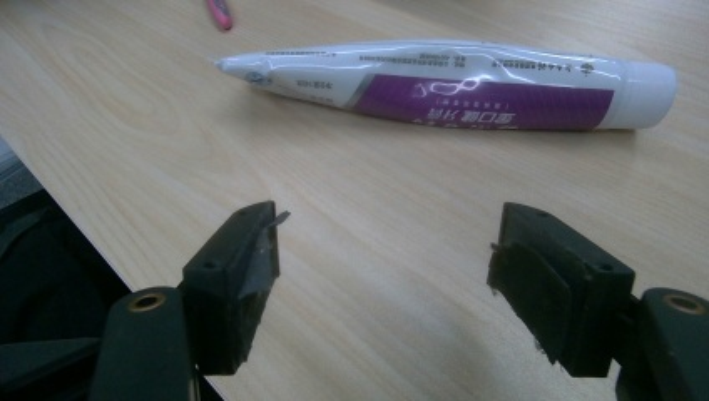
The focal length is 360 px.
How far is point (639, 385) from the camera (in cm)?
6.0
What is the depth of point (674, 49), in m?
0.192
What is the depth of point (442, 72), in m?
0.159
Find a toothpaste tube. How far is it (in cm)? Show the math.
Location: (452, 82)
Edge pixels: (236, 77), (674, 90)
Size in the image = sqrt((674 - 236)^2 + (90 - 77)^2) = 438 px
Physical size ≈ 18.6 cm
Distance from the camera = focal length * physical size / size in the image = 360 * 18.6 / 438 = 15.3 cm
